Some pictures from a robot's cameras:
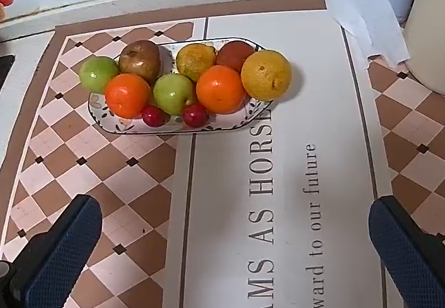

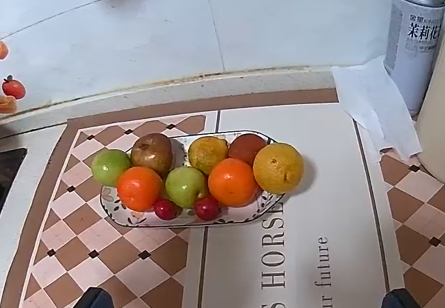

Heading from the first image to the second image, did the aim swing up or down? up
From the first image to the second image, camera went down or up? up
